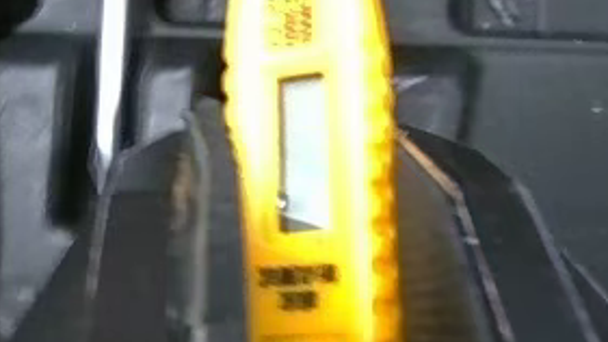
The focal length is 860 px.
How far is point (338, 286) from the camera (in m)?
0.087
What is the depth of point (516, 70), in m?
0.126
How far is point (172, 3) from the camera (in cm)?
13.0
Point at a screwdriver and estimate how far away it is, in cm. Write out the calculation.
Pixel: (310, 96)
Endpoints: (226, 111), (392, 103)
Apparent size = √((392 − 226)² + (111 − 103)²) = 166 px
True size ≈ 1.9 cm
Depth = focal length × true size / apparent size = 860 × 1.9 / 166 = 9.8 cm
